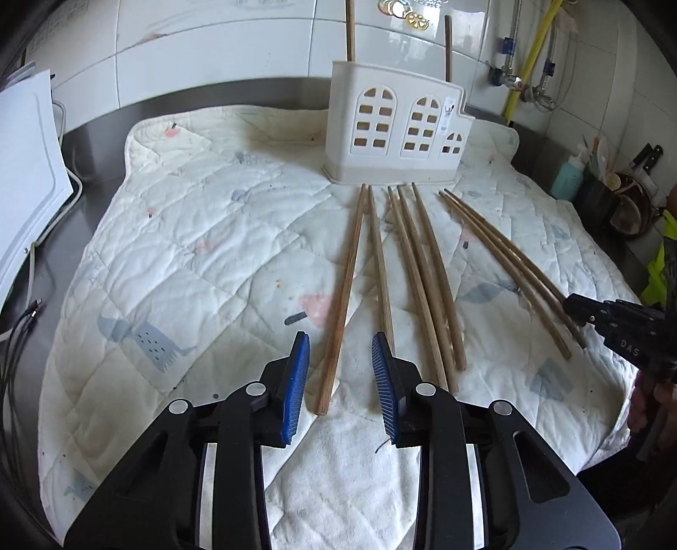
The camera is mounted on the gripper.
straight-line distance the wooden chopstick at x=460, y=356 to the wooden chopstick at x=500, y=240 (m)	0.163
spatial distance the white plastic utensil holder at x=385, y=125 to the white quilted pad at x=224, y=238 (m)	0.202
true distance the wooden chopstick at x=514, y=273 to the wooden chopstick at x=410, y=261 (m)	0.112
